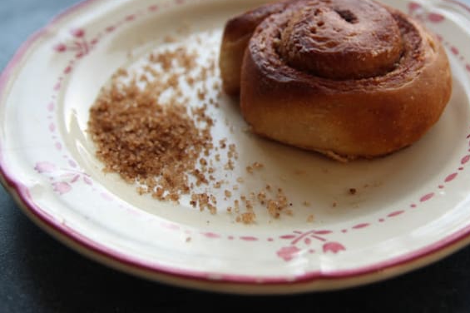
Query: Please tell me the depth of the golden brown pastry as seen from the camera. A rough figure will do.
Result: around 30 cm
